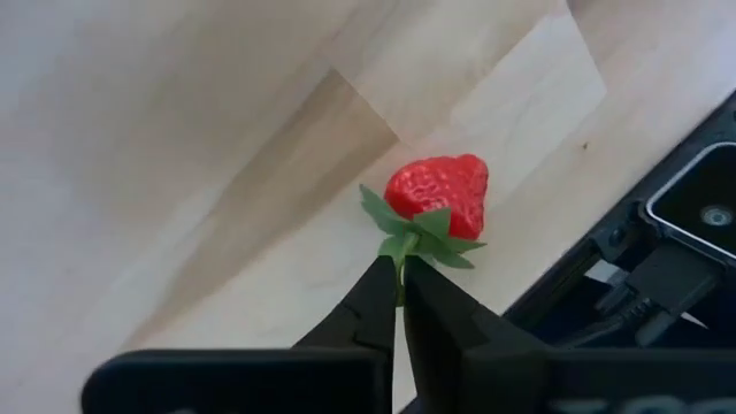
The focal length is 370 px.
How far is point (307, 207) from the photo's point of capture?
12.2 centimetres

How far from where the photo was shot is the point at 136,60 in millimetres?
91

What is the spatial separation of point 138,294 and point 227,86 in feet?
0.233

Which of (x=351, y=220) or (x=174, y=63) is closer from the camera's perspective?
(x=174, y=63)

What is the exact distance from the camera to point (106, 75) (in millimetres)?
90

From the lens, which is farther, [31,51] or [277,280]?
[277,280]

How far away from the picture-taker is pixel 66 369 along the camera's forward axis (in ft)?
0.390

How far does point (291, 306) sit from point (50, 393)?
8.1cm

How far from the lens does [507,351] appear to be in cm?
5.7

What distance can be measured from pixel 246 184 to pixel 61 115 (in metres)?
0.047

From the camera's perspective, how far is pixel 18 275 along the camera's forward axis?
0.103 m

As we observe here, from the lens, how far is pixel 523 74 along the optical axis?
127 millimetres

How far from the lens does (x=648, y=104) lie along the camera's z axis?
15.0 centimetres

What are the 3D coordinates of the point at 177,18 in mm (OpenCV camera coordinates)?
(-47, -47, 91)

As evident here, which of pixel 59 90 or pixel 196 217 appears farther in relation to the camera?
pixel 196 217

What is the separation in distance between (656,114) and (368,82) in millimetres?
127

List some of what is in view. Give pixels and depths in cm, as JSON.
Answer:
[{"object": "strawberry", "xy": [441, 197], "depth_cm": 11.7}]

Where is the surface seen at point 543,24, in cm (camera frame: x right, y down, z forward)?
(5.7, -6.1, 12.2)
